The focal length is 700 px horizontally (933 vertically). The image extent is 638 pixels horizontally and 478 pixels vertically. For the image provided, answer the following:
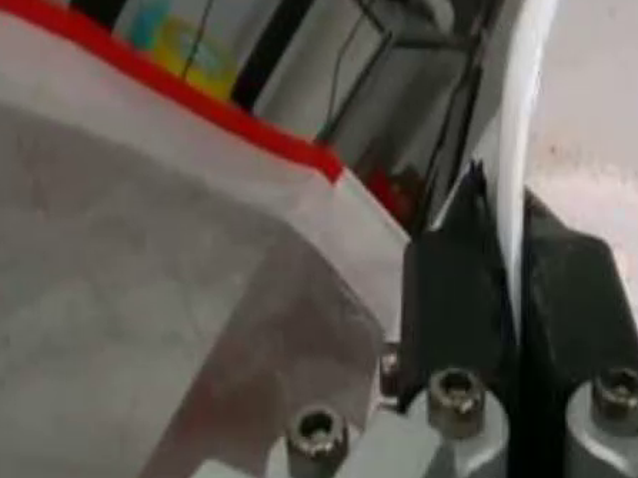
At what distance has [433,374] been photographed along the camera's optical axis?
0.294 feet

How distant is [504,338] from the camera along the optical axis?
97 millimetres

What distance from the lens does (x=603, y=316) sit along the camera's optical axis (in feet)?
0.312

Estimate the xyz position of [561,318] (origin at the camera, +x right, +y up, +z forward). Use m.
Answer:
(0.035, -0.009, 0.095)

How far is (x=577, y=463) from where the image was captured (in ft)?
0.266

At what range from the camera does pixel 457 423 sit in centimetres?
8.5

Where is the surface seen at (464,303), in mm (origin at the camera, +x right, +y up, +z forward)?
(22, -7, 101)

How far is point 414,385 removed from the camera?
91 mm

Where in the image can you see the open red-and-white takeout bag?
(3, 307)

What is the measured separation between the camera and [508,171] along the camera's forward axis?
0.381 ft

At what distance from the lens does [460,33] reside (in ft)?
7.257
